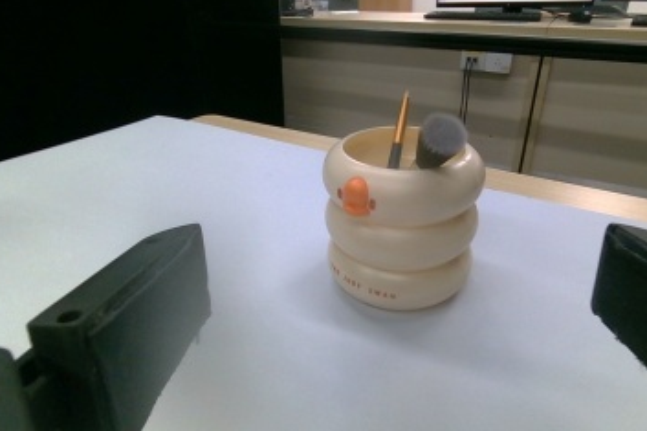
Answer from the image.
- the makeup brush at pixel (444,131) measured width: 0.9 in.
